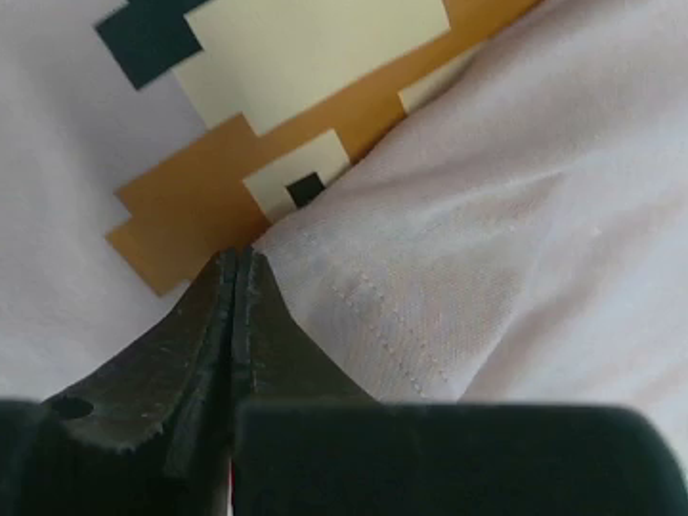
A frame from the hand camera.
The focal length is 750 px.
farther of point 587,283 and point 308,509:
point 587,283
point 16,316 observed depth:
0.145 metres
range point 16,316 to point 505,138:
0.102 metres
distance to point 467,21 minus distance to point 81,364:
-0.021 metres
